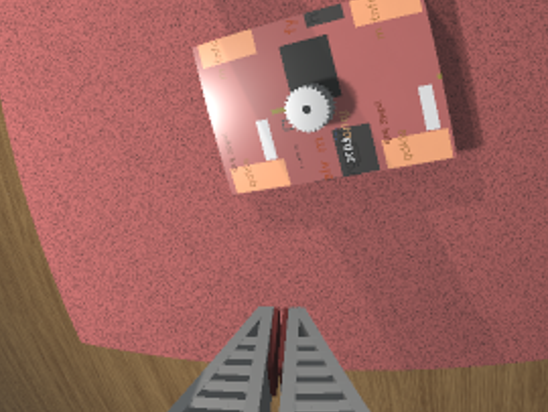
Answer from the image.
the book near <362, 80> distance from lens: 37.7 cm.
camera-to-spot at <398, 155> distance: 38.9 cm.
nearer the camera, the spot at <218, 281> or the spot at <475, 195>: The spot at <475, 195>.
dist the book near <362, 80> to the gear near <303, 112>: 5.9 cm.
